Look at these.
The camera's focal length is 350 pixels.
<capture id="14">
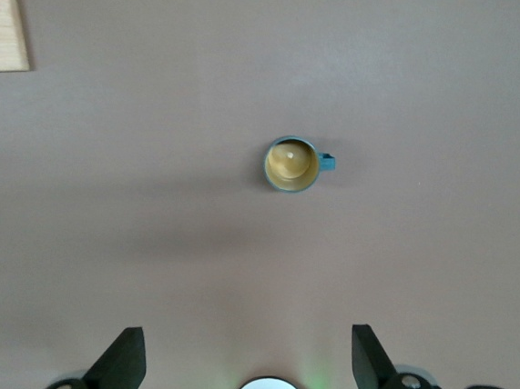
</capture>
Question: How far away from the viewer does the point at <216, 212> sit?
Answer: about 634 mm

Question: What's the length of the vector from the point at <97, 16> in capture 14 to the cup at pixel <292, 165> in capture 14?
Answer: about 396 mm

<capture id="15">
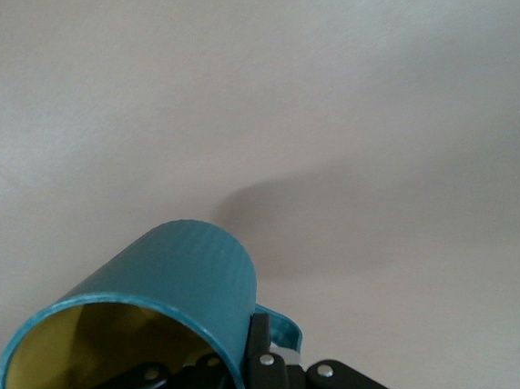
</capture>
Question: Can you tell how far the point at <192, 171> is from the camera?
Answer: about 258 mm

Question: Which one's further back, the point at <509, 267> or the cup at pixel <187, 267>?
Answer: the point at <509, 267>

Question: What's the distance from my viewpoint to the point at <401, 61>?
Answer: about 236 mm

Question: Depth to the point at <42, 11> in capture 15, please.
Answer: about 233 mm

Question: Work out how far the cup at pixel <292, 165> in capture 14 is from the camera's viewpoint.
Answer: about 603 mm

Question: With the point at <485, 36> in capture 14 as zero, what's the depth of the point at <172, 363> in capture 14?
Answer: about 173 mm

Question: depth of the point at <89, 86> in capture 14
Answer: about 601 mm

